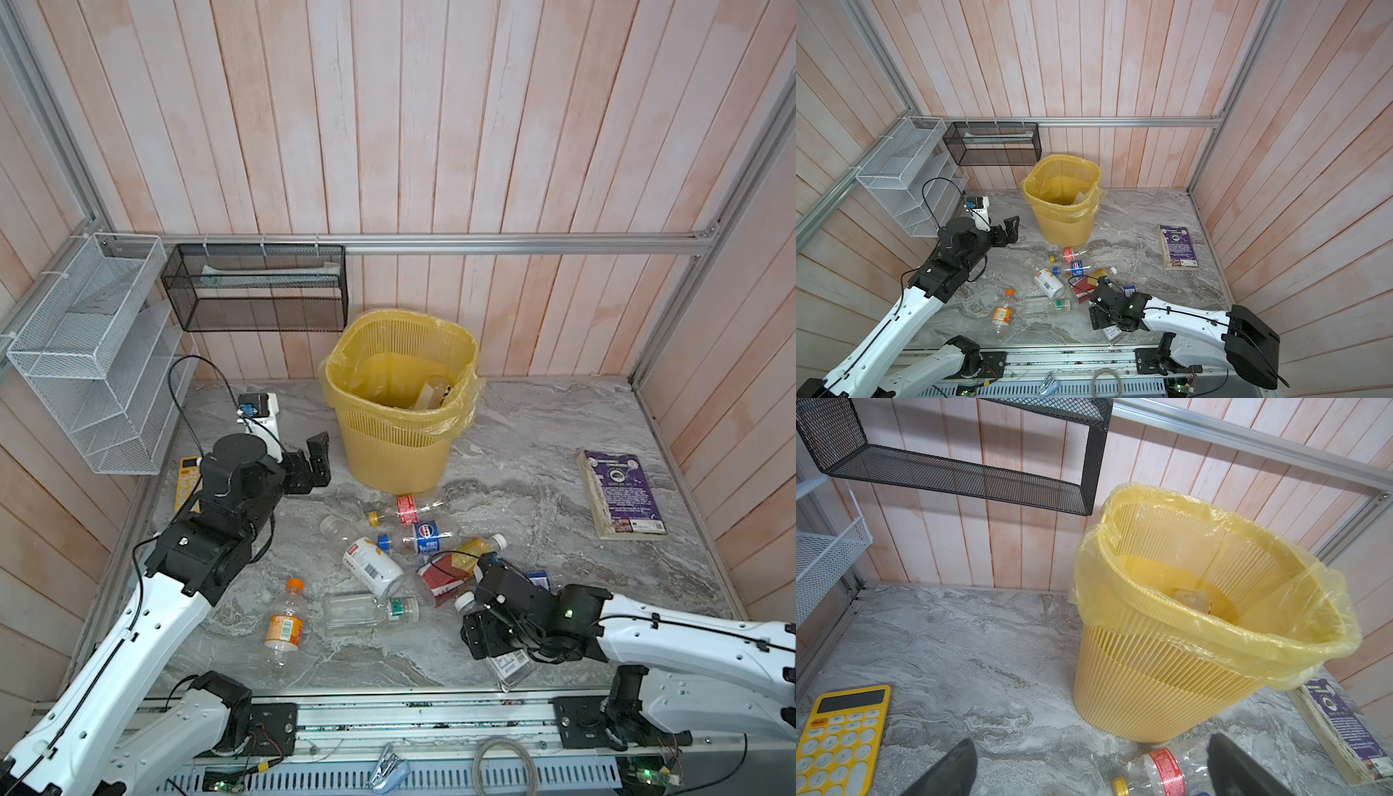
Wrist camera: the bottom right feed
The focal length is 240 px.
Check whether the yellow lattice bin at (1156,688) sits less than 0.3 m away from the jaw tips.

yes

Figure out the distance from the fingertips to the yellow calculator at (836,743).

Around 0.414 m to the yellow calculator at (836,743).

